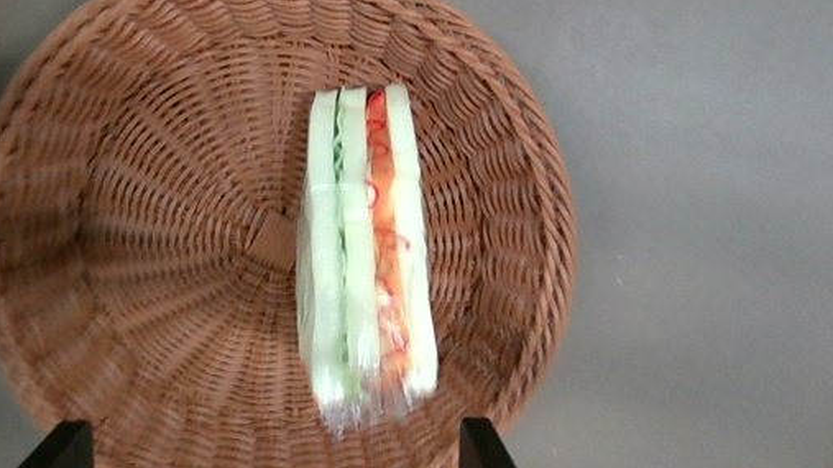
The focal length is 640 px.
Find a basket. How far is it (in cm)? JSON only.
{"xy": [132, 201], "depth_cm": 33.8}
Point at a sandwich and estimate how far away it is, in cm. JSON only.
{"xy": [365, 250], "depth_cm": 26.2}
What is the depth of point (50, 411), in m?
0.316
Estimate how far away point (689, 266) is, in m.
0.368
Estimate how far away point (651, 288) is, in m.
0.369
